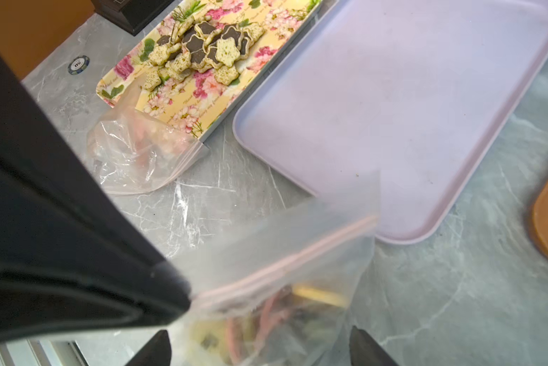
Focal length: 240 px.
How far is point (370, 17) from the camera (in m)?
0.296
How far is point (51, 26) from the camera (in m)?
0.474
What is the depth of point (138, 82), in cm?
34.1
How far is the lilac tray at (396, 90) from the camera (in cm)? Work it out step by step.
Actual span: about 23.0 cm
Edges: (321, 19), (496, 135)
Span in pixels = sqrt((496 - 321)^2 + (135 - 19)^2) = 210 px
Depth = focal length * actual span / span in pixels = 240 * 23.0 / 210 = 26.3 cm
